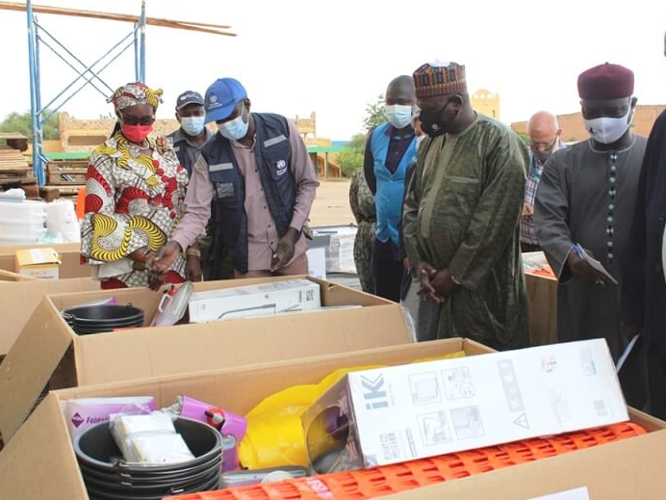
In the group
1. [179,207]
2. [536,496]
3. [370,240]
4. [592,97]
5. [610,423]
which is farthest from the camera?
[370,240]

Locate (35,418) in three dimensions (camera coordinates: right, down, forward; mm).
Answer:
(-594, 336, 1333)

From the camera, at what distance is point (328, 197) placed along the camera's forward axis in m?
19.6

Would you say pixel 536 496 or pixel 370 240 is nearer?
pixel 536 496

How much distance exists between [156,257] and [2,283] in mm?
637

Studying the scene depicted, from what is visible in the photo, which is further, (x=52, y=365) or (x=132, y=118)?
(x=132, y=118)

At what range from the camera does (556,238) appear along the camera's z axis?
2530mm

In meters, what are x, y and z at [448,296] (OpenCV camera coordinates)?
(0.47, 0.19, 2.73)

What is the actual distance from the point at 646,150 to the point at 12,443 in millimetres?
1841

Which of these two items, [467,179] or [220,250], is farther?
[220,250]

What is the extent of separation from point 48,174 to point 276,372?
7513mm

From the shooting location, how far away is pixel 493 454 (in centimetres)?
123

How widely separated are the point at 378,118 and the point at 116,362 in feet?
70.6

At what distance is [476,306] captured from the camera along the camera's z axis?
8.78 feet

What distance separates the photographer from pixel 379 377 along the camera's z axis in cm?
124

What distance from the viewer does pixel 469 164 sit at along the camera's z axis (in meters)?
2.65

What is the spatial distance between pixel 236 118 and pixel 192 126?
56.1 inches

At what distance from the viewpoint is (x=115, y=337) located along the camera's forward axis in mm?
1853

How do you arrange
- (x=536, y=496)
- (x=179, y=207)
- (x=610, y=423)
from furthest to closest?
(x=179, y=207)
(x=610, y=423)
(x=536, y=496)

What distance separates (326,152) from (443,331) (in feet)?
80.4

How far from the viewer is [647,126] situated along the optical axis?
60.9ft

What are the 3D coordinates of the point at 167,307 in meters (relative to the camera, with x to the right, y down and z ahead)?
(-0.59, 0.21, 2.38)

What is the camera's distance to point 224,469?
147 cm
